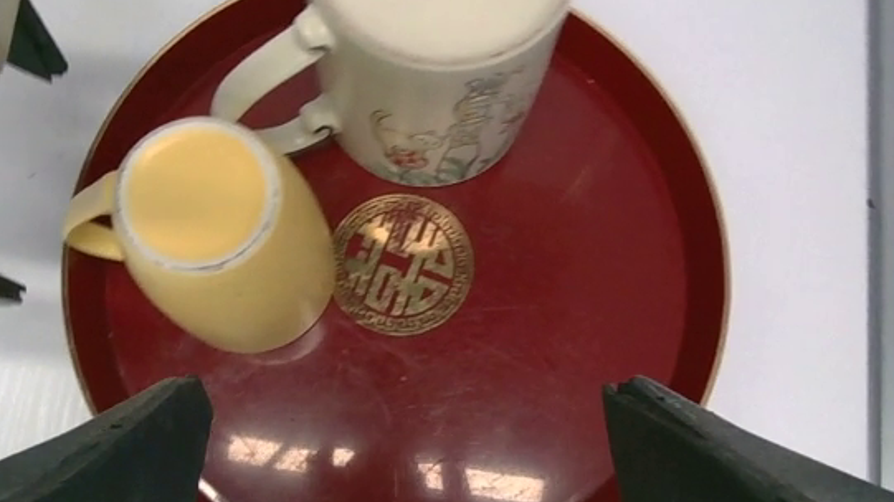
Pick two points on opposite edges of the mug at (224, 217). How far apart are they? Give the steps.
Physical size ≈ 7.1 cm
Edge pixels: (158, 309), (272, 153)
Size in pixels = √((272 - 158)² + (309 - 153)²) = 193 px
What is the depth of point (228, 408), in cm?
32.8
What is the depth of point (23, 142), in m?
0.353
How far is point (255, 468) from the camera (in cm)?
32.3
